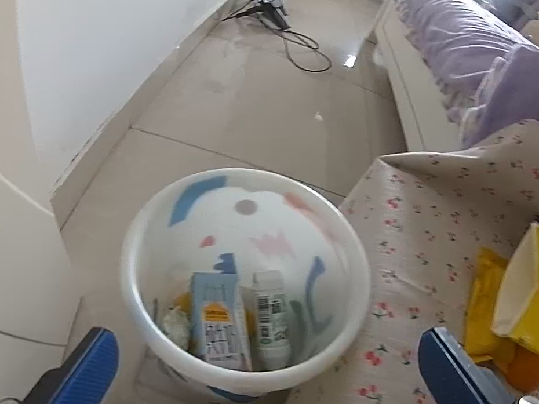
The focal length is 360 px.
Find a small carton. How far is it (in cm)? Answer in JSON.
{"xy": [219, 317], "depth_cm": 34.1}
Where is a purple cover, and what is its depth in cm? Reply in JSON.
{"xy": [454, 32], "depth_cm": 63.3}
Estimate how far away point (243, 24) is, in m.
1.230
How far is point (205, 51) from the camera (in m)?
1.014
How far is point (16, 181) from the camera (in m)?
0.237
